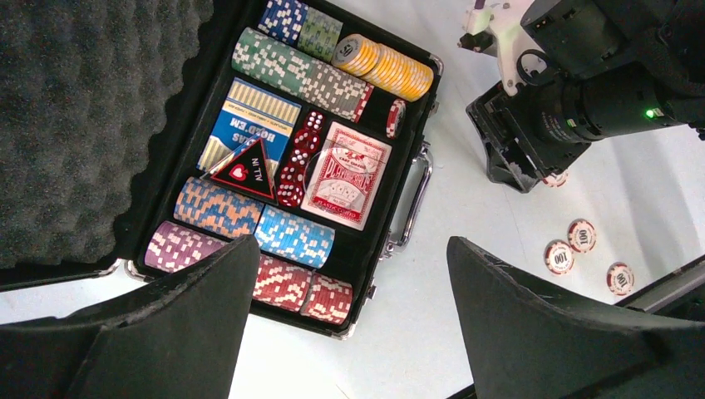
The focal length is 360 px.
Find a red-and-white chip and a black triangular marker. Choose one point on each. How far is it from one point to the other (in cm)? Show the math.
Red-and-white chip: pixel (620, 274), depth ≈ 45.5 cm
Black triangular marker: pixel (243, 174), depth ≈ 31.7 cm
Offset across the image ≈ 45.6 cm
Depth offset = 45.5 - 31.7 = 13.8 cm
Distance = √(offset across the image² + depth offset²) = √(45.6² + 13.8²) = 47.6 cm
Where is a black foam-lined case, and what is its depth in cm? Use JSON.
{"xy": [175, 145], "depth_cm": 29.9}
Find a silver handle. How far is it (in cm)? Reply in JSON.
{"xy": [395, 244], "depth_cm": 37.5}
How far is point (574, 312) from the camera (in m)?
0.070
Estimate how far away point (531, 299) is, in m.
0.080
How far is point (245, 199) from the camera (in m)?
0.315
